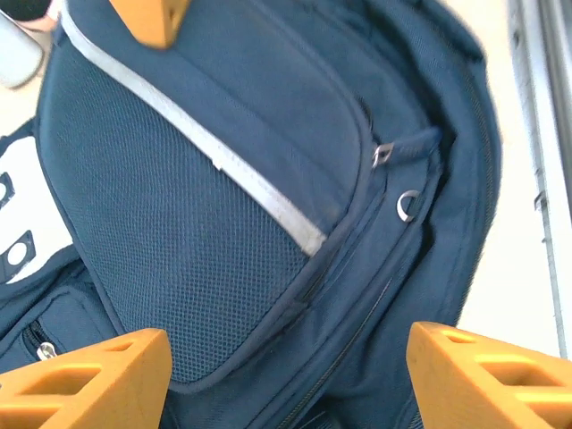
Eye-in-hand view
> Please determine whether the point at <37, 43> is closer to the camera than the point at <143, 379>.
no
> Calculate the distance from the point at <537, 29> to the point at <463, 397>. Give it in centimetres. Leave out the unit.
28
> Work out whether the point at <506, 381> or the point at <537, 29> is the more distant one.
point at <537, 29>
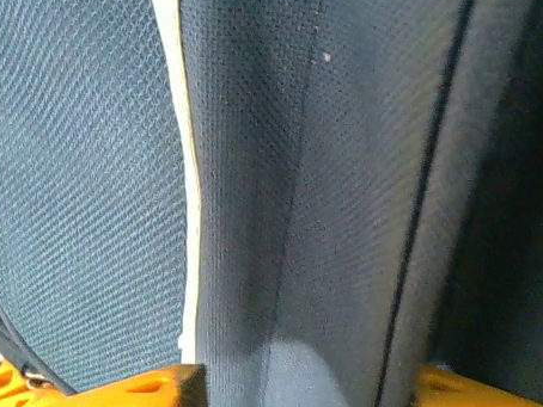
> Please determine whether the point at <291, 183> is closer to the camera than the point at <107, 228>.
yes
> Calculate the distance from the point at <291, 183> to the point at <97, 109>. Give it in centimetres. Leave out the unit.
5
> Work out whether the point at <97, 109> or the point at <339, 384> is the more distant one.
point at <97, 109>
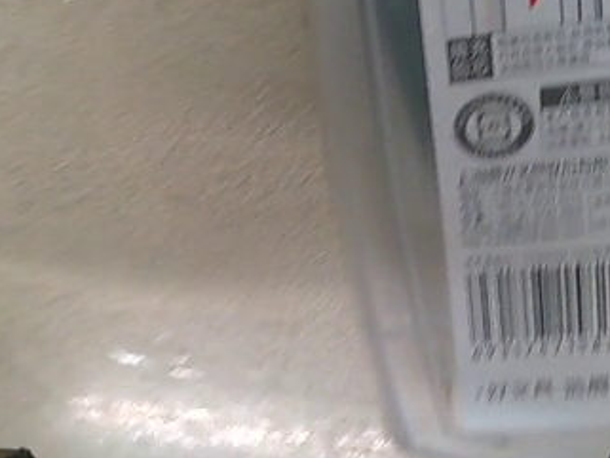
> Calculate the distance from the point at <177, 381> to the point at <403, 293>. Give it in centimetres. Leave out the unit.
4
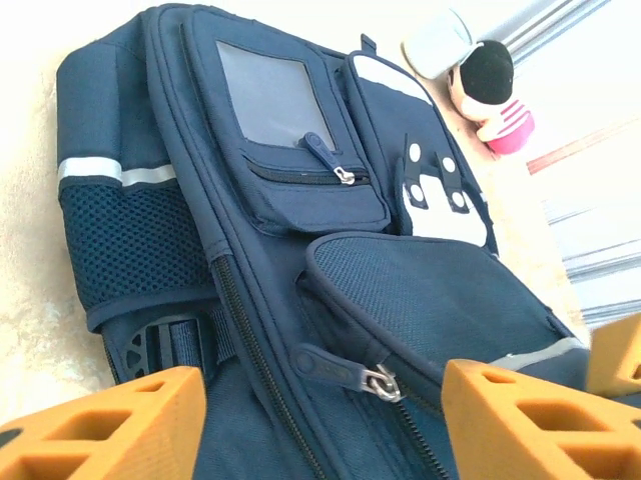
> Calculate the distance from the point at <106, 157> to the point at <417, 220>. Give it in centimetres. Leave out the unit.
19
